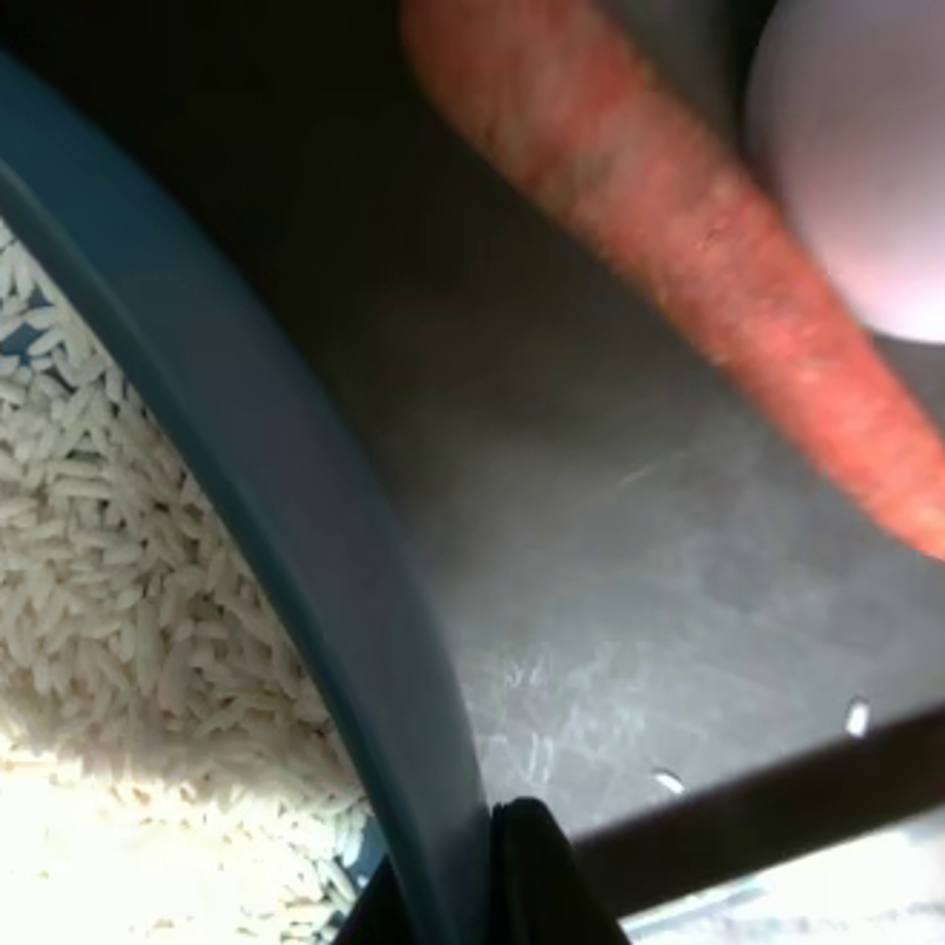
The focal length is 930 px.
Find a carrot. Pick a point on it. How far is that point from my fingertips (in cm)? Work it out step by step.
Where the fingertips would meet: pixel (459, 847), depth ≈ 9.5 cm
Carrot: pixel (539, 84), depth ≈ 13.7 cm
Forward = object depth − fingertip depth = 13.7 − 9.5 = 4.2 cm
Right of the fingertips ≈ 1.1 cm
Down from the fingertips ≈ -9.8 cm
Total distance = √(forward² + right² + down²) = √(4.2² + 1.1² + (-9.8)²) = 10.7 cm
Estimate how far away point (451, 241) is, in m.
0.168
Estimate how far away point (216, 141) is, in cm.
16.9
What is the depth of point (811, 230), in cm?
14.5
